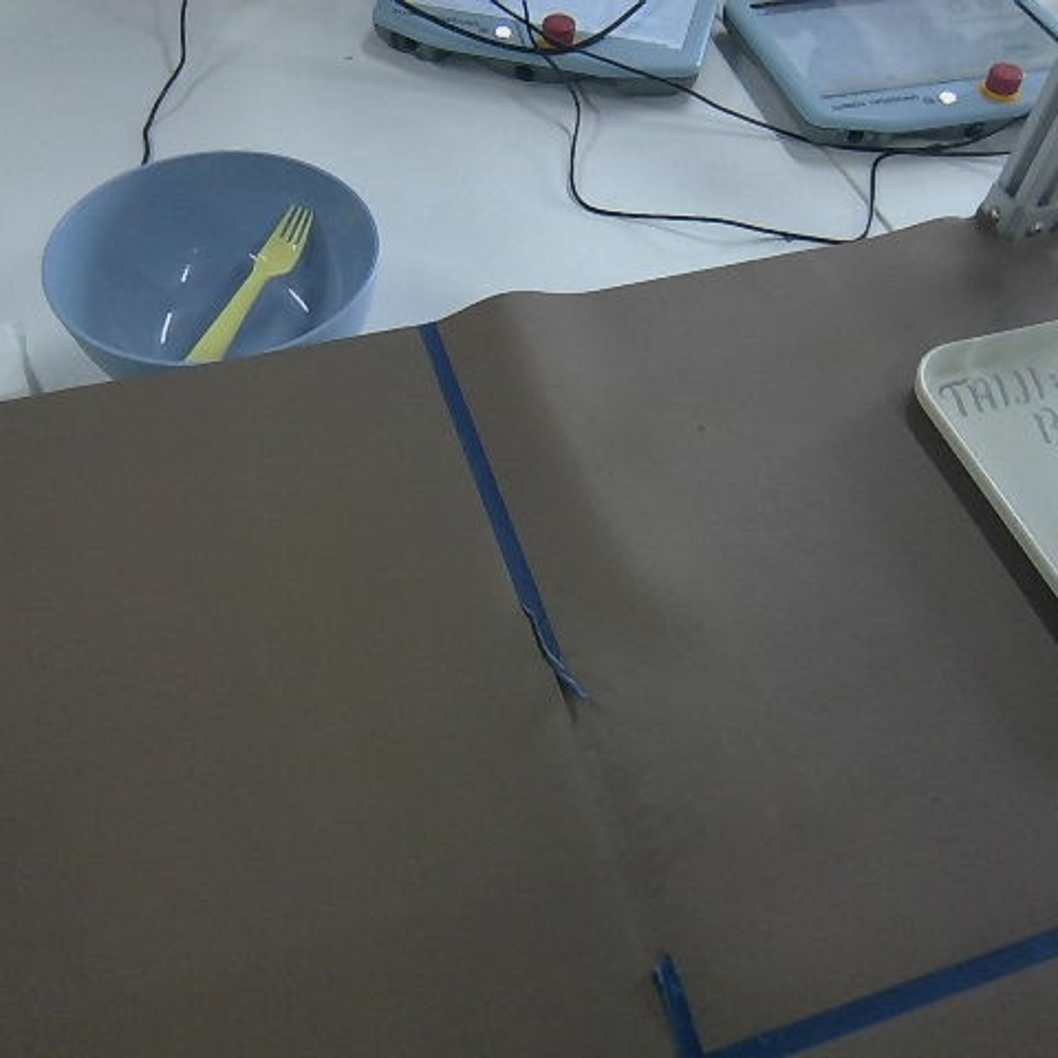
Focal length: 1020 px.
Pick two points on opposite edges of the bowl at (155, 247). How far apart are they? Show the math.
Physical size ≈ 19.3 cm
Edge pixels: (42, 284), (375, 230)
Apparent size = √((375 - 42)² + (284 - 230)²) = 337 px
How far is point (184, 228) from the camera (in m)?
0.658
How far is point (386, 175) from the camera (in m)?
0.805
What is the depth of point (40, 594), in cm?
46.1
